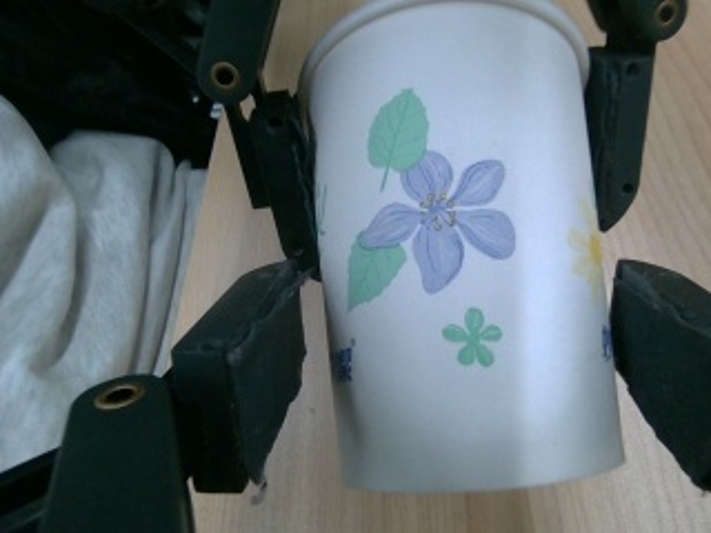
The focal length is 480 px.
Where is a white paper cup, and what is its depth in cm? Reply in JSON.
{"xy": [443, 83], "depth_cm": 7.4}
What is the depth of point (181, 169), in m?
0.288
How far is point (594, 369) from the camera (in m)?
0.075
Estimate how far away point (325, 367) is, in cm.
18.8
